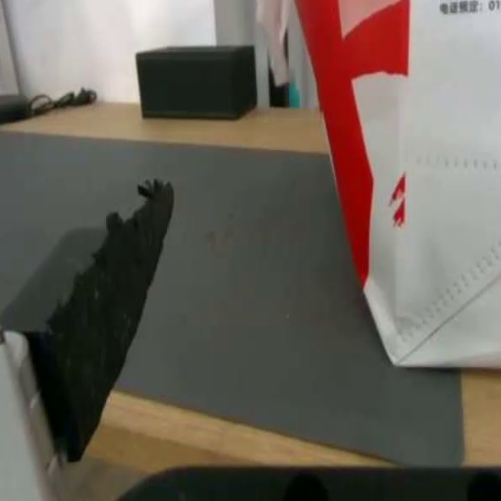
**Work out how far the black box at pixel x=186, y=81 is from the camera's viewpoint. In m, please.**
0.787

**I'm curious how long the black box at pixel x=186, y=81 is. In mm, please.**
227

